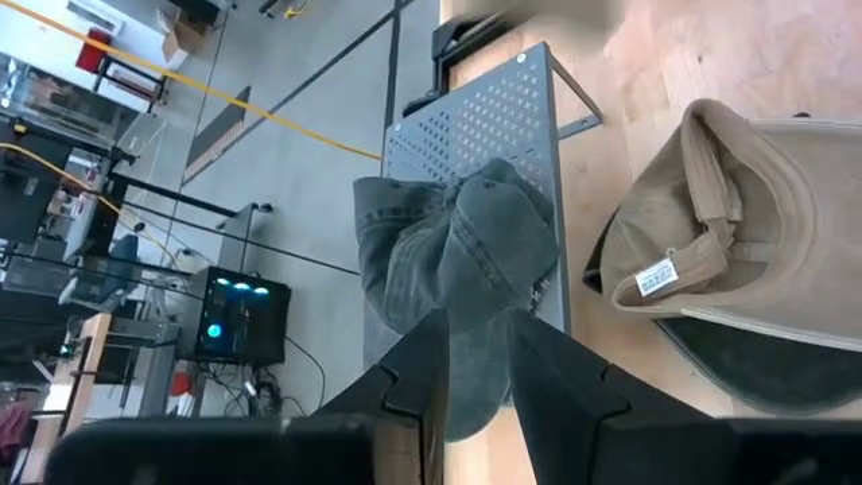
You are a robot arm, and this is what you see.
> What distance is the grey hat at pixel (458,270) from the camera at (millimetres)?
302 mm
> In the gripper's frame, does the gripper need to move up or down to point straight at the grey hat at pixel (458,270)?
down
